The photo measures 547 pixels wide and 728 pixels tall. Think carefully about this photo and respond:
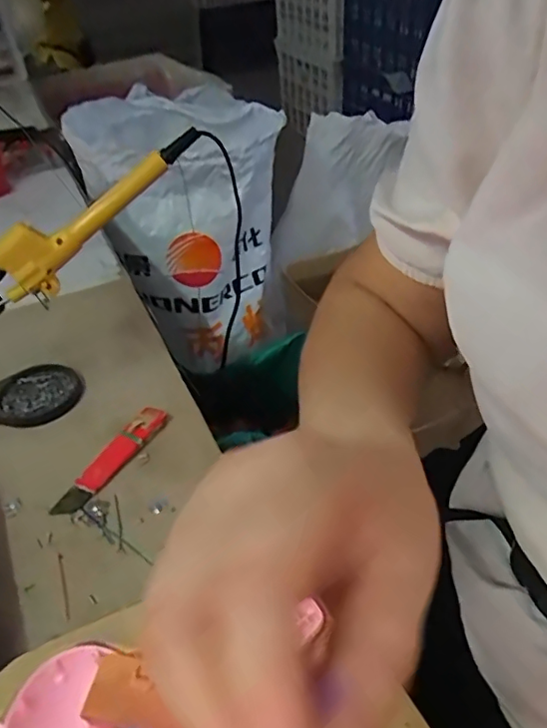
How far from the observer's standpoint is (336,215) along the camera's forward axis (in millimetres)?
1139

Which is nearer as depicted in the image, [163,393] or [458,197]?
[458,197]

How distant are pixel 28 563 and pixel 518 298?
1.048ft

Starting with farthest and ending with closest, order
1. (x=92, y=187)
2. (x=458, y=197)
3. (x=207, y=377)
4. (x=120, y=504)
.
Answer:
(x=207, y=377)
(x=92, y=187)
(x=120, y=504)
(x=458, y=197)

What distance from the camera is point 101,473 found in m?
0.403

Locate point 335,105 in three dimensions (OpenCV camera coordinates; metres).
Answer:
(0.292, -1.214, 2.677)

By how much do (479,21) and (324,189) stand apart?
3.050 ft

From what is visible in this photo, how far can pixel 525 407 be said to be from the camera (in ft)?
0.712

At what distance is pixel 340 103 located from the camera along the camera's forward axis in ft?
8.751

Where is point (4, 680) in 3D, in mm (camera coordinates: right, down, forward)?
(-120, 142, 255)

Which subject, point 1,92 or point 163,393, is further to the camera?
point 1,92

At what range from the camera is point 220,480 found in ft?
0.465

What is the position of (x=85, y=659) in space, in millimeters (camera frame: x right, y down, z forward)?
(-89, 141, 272)

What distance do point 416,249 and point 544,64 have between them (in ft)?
0.366

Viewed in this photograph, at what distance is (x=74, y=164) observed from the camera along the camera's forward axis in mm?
855

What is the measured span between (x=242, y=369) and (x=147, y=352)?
14.93 inches

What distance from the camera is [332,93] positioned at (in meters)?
2.672

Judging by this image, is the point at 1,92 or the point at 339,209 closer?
the point at 1,92

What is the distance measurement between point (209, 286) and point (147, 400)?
1.435 ft

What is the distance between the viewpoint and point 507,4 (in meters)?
0.220

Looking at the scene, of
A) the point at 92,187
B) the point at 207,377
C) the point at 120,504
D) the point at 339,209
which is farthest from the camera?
the point at 339,209

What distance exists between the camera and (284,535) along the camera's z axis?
118 mm
